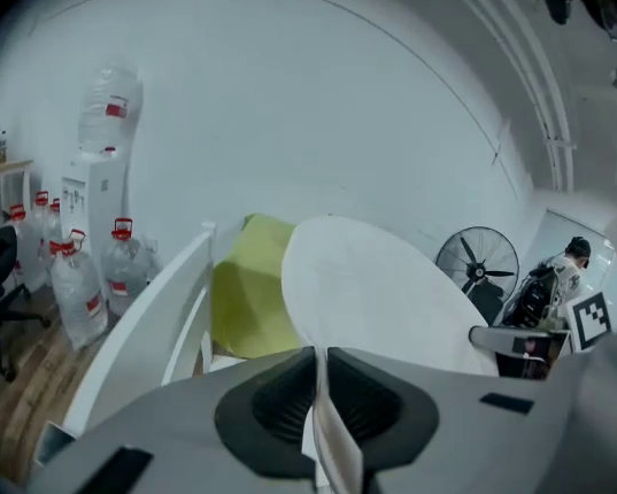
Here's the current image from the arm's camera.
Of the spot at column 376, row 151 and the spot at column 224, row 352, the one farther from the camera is the spot at column 376, row 151.
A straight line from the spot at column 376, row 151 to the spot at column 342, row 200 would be 39 centimetres long.
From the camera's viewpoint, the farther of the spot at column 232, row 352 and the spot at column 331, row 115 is the spot at column 331, row 115.
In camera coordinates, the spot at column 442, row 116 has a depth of 92 centimetres.
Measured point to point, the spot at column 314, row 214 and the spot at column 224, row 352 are 87 centimetres apart.
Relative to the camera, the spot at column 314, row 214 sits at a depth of 108 centimetres.
